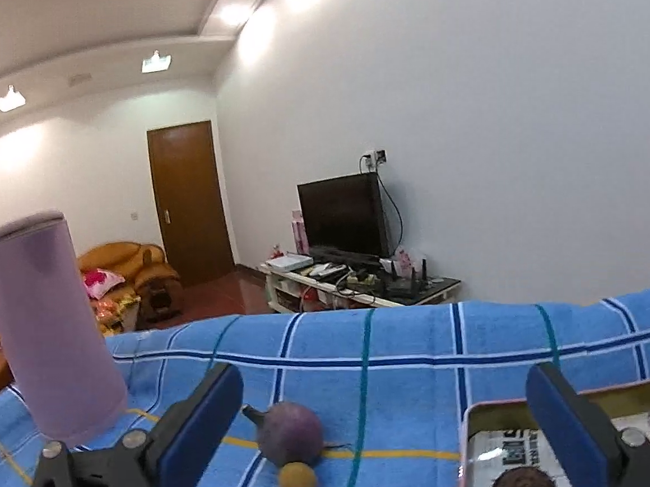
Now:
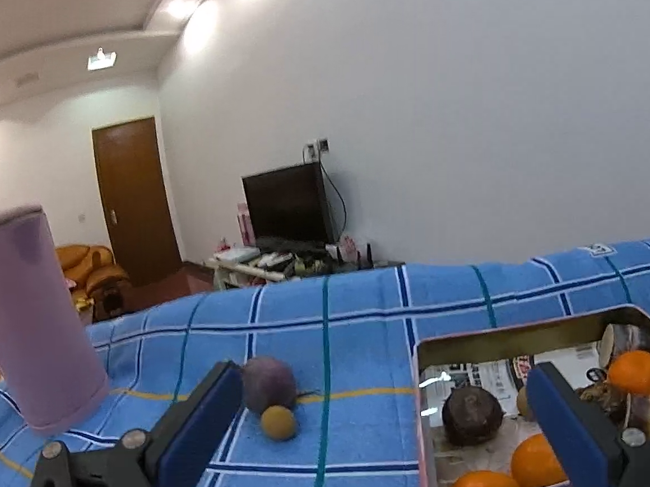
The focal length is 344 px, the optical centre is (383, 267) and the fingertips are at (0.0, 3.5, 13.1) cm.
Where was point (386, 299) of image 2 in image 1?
[437, 343]
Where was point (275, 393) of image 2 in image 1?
[297, 447]
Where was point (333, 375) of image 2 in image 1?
[367, 428]
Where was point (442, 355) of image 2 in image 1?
[496, 419]
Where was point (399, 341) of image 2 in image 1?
[448, 395]
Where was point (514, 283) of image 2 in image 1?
[585, 331]
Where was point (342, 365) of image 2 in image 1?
[379, 417]
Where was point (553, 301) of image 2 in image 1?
[627, 356]
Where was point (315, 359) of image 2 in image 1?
[349, 407]
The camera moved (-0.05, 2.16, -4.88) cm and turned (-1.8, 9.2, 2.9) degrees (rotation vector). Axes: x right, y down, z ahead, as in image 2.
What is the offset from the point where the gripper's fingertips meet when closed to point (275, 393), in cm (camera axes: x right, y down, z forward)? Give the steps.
Same point in image 1: (297, 447)
Lens distortion: too large to triangulate
Depth ≈ 24.4 cm
Right of the camera ≈ -8.3 cm
Down from the camera ≈ 9.7 cm
From the fingertips = (right, down, depth) − fingertips = (-8.3, 9.7, 24.4) − (0.0, 3.5, 13.1) = (-8.3, 6.2, 11.3) cm
Between the fingers? no
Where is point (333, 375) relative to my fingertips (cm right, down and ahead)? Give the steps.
Same point in image 1: (367, 428)
Lens distortion: too large to triangulate
Depth ≈ 29.2 cm
Right of the camera ≈ -4.5 cm
Down from the camera ≈ 9.5 cm
From the fingertips = (right, down, depth) − fingertips = (-4.5, 9.5, 29.2) − (0.0, 3.5, 13.1) = (-4.5, 6.0, 16.1) cm
Between the fingers? no
